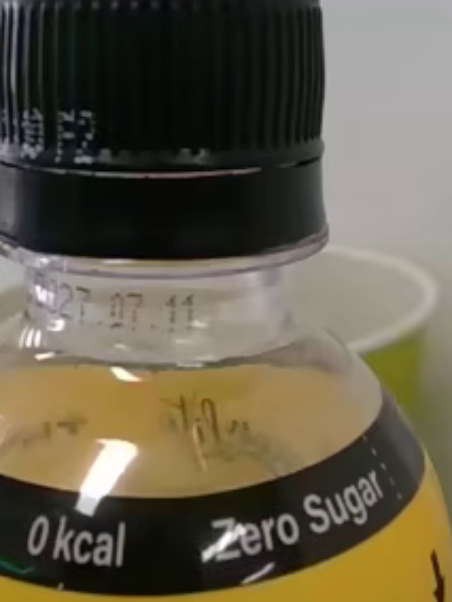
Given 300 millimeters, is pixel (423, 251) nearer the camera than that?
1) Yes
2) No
2)
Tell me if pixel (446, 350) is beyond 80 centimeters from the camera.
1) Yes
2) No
2)
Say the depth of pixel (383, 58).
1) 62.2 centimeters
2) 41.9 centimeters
2)
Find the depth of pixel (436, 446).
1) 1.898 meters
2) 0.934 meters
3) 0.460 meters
3)
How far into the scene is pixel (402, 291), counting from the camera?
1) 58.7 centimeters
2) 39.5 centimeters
2)
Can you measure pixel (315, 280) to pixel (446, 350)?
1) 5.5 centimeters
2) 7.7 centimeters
2)
